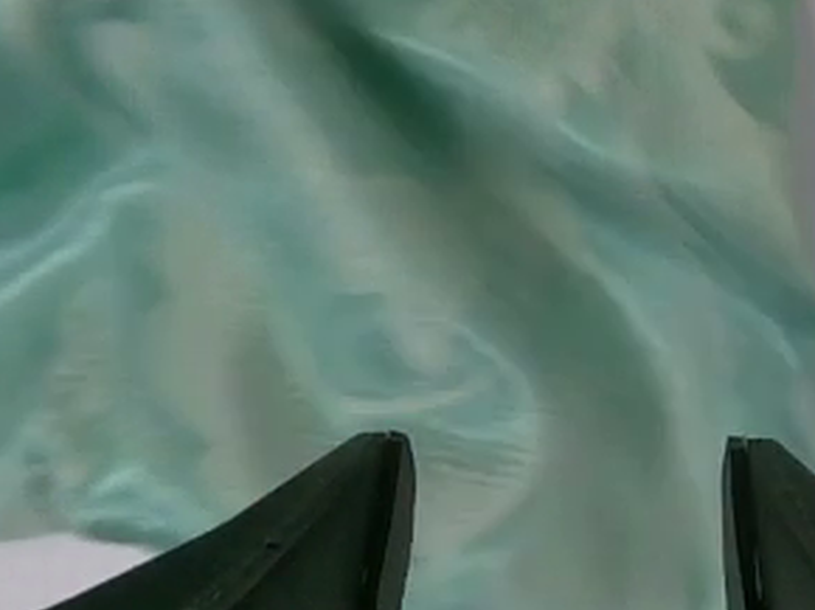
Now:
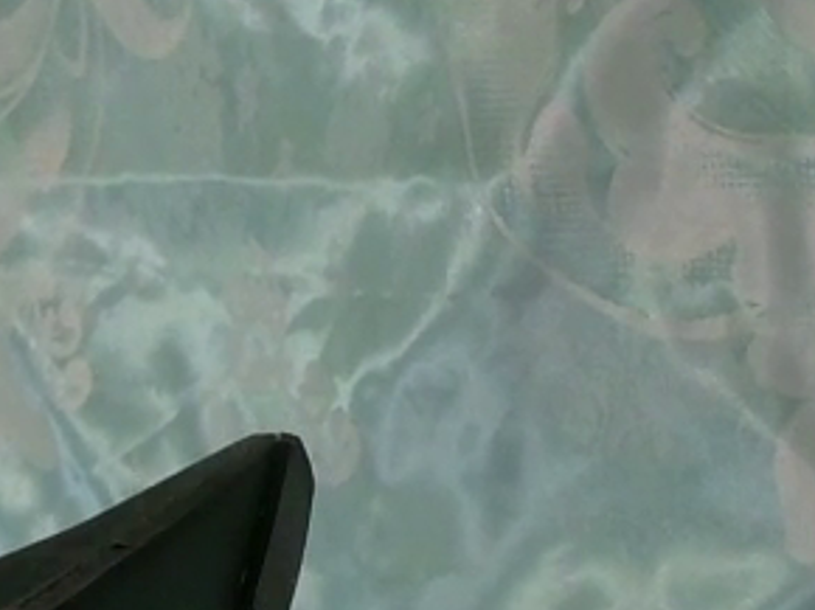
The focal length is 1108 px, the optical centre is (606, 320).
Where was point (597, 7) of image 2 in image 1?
out of view
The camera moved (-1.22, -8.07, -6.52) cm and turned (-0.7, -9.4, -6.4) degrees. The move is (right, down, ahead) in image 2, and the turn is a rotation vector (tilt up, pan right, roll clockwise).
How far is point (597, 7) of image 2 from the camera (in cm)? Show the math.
Same point in image 1: out of view, so can't triangulate
Depth ≈ 29.9 cm
